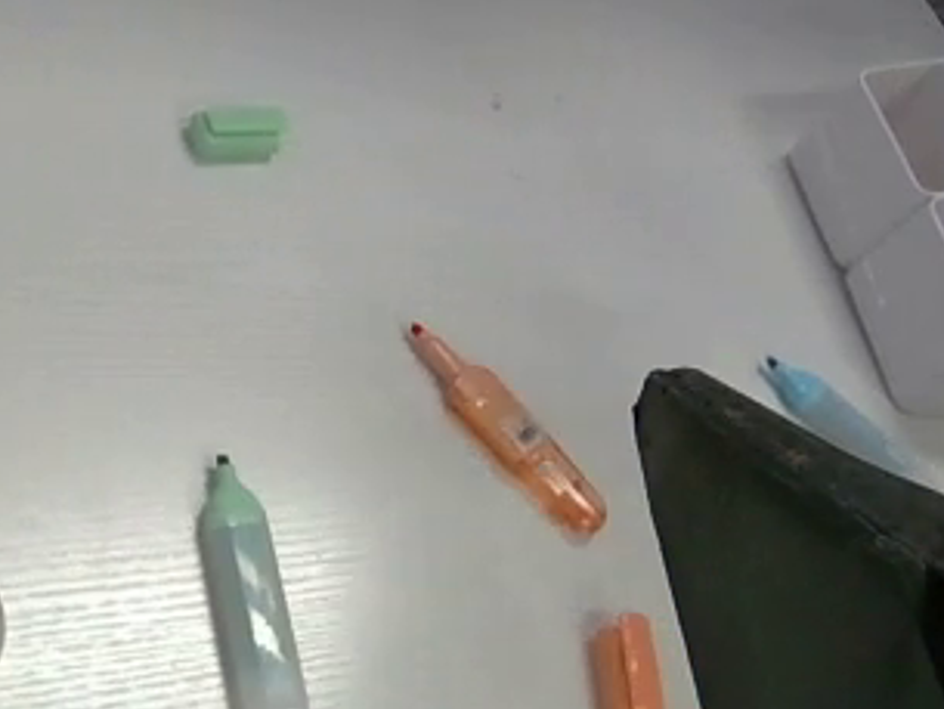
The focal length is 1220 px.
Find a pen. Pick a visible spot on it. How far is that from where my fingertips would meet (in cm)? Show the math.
Where the fingertips would meet: pixel (276, 390), depth ≈ 14.9 cm
Pen: pixel (484, 404), depth ≈ 51.7 cm
Ahead = object depth - fingertip depth = 51.7 - 14.9 = 36.8 cm
Right of the fingertips ≈ 7.4 cm
Down from the fingertips ≈ 4.6 cm
Total distance = √(ahead² + right² + down²) = √(36.8² + 7.4² + 4.6²) = 37.8 cm
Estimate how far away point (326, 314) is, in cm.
52.9
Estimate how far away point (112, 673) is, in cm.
40.4
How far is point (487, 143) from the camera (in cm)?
63.6
